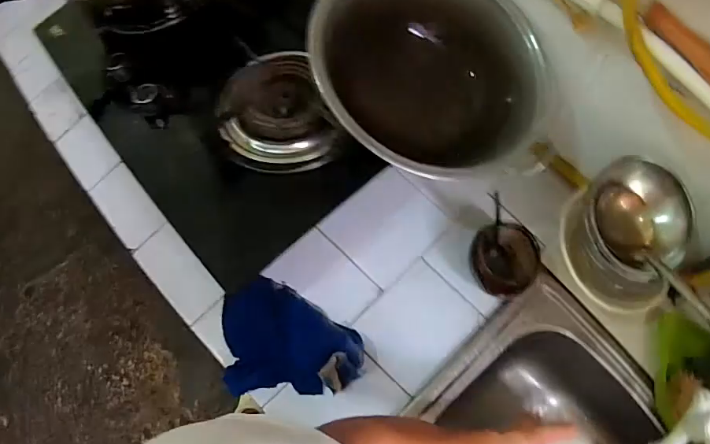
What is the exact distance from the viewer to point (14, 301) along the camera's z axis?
1344 millimetres

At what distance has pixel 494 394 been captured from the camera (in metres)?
0.72

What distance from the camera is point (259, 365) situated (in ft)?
2.04

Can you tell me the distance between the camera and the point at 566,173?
708mm

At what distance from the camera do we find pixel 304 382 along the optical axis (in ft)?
1.99

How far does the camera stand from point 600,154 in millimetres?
655

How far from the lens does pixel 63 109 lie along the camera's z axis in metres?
0.76

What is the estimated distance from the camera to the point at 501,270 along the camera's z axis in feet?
2.09

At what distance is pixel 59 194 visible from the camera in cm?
161.3
